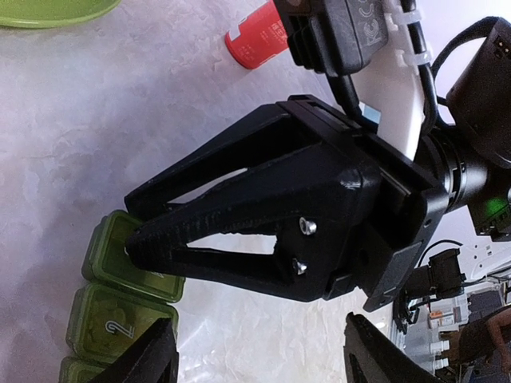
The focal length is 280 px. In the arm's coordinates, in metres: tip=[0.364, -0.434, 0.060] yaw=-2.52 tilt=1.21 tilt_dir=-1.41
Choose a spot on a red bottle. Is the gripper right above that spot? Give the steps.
Red bottle: pixel (258, 39)
Going straight down, the gripper lands at: (176, 332)
Error right in the image ≈ 0.027 m
Error up in the image ≈ 0.251 m
Image right, in the arm's axes = (cos(yaw), sin(yaw)) = (cos(-2.52), sin(-2.52)) = (-0.813, -0.582)
Image up, in the arm's axes = (-sin(yaw), cos(yaw)) = (0.582, -0.813)
Move = error right * image right + error up * image up = 0.027 * (-0.813, -0.582) + 0.251 * (0.582, -0.813) = (0.124, -0.220) m
Target = tip + move = (0.364, -0.434) + (0.124, -0.220) = (0.488, -0.654) m
Distance to move = sqrt(0.124^2 + (-0.220)^2) = 0.253 m
Lined up (within 0.02 m)? 0.253 >= 0.02, so no
